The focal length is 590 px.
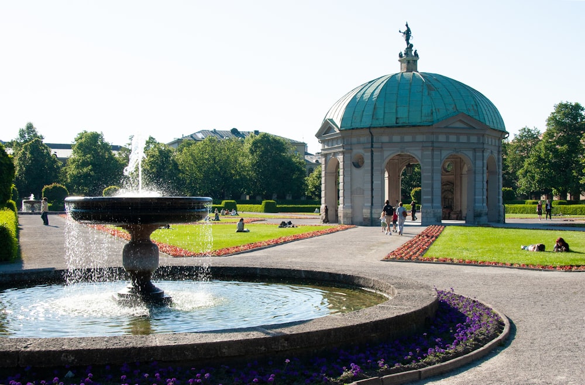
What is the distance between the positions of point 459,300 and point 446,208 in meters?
36.3

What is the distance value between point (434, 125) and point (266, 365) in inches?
1316

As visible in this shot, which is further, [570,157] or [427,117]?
[570,157]

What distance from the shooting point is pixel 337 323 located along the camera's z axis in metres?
7.64

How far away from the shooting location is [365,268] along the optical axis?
55.9 ft

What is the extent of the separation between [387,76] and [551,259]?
86.2ft

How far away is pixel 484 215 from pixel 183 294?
31.6m

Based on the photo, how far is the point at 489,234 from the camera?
2878cm

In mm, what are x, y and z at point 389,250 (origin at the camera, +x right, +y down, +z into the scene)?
(3725, 2217, 22828)

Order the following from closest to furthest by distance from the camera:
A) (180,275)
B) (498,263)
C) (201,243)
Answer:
1. (180,275)
2. (498,263)
3. (201,243)

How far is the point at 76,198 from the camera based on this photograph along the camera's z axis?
390 inches

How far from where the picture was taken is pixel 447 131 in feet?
127

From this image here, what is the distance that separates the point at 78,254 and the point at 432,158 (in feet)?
79.7

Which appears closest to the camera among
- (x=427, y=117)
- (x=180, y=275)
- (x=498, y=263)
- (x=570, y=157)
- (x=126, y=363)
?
(x=126, y=363)

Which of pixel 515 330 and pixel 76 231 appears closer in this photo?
pixel 515 330

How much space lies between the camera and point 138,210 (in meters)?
9.75

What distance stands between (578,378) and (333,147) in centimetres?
3530

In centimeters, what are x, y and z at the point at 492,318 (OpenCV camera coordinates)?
(323, 203, 957)

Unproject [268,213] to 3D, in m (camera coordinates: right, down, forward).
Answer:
(-2.82, 2.41, 68.88)

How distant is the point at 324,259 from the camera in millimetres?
19297

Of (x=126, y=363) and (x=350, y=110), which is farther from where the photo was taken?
(x=350, y=110)

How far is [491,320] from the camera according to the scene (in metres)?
9.37

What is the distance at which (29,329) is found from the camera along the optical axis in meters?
8.82
